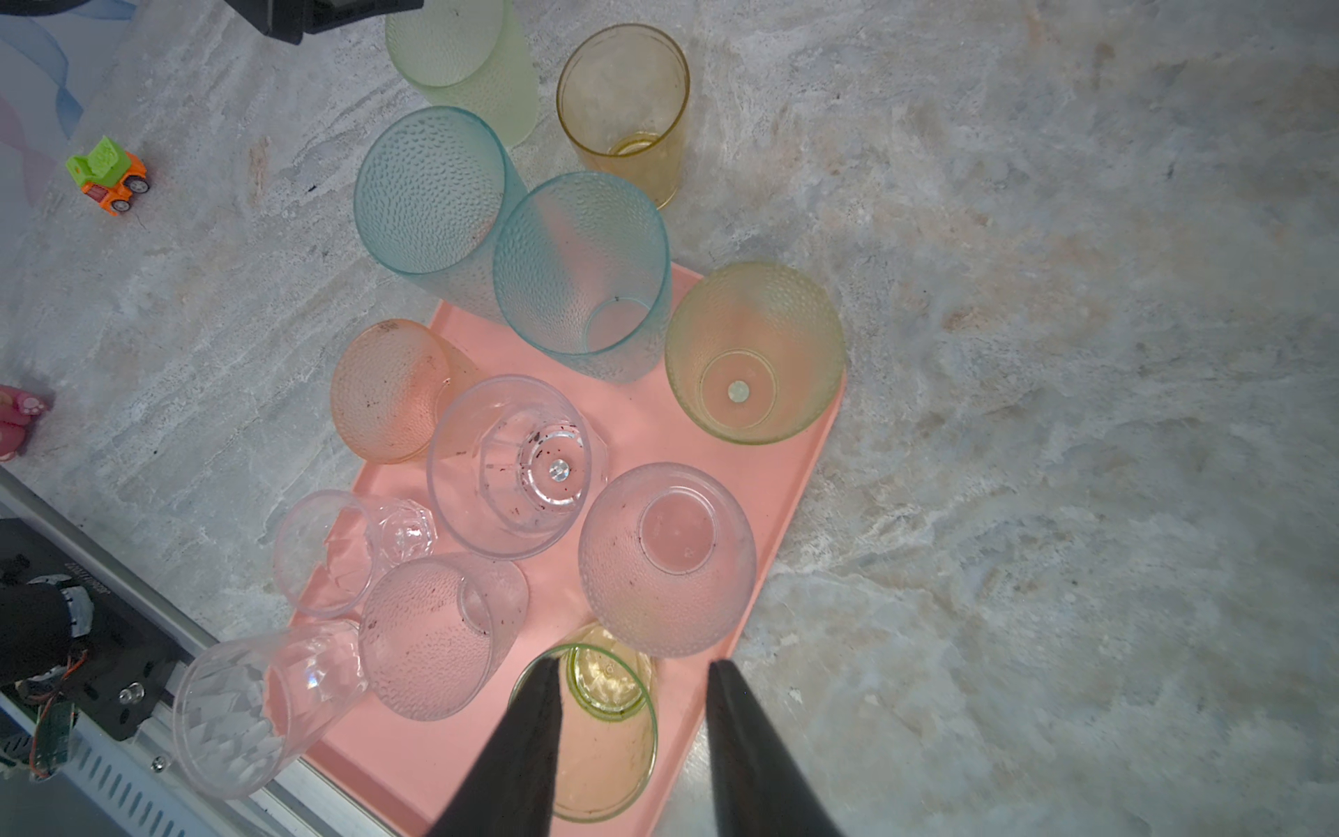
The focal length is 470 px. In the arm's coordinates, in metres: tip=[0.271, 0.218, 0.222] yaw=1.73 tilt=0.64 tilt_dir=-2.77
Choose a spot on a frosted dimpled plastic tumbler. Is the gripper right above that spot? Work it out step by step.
Frosted dimpled plastic tumbler: at (583, 242)
Spot straight below the gripper: (669, 584)
Error right in the picture: about -0.034 m
Error up in the picture: about 0.139 m
Picture right, in the arm's axes = (cos(yaw), sin(yaw)) = (cos(1.73), sin(1.73)) = (-0.159, 0.987)
Picture up, in the arm's axes = (-sin(yaw), cos(yaw)) = (-0.987, -0.159)
Move = error right * picture right + error up * picture up = -0.034 * (-0.159, 0.987) + 0.139 * (-0.987, -0.159) = (-0.132, -0.056) m
New position = tip + move = (0.271, 0.218) + (-0.132, -0.056) = (0.139, 0.162) m
Length of the move = sqrt((-0.132)^2 + (-0.056)^2) = 0.143 m
Lined up (within 0.02 m)? 0.143 >= 0.02, so no
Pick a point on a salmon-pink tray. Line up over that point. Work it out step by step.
Salmon-pink tray: at (397, 762)
Spot straight below the gripper: (669, 584)
Error right in the picture: about -0.189 m
Error up in the picture: about -0.127 m
Picture right, in the arm's axes = (cos(yaw), sin(yaw)) = (cos(1.73), sin(1.73)) = (-0.159, 0.987)
Picture up, in the arm's axes = (-sin(yaw), cos(yaw)) = (-0.987, -0.159)
Move = error right * picture right + error up * picture up = -0.189 * (-0.159, 0.987) + (-0.127) * (-0.987, -0.159) = (0.155, -0.166) m
New position = tip + move = (0.271, 0.218) + (0.155, -0.166) = (0.426, 0.052) m
Length of the move = sqrt(0.155^2 + (-0.166)^2) = 0.227 m
Lined up to begin with (within 0.02 m)? 0.227 >= 0.02, so no
